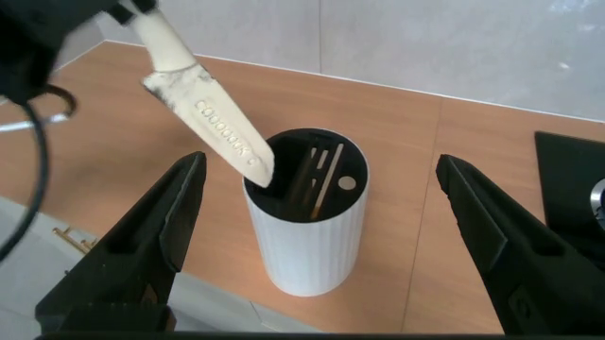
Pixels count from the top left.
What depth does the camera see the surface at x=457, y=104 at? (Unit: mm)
It's about 706 mm away.
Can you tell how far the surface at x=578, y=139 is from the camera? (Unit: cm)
It's roughly 60.6 cm from the lens.
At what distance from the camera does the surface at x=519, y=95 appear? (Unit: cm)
It's about 65.3 cm away.
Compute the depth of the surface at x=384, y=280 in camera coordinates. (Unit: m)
About 0.468 m from the camera.
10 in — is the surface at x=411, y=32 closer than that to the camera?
No.
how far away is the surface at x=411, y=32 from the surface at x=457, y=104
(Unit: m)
0.197 m
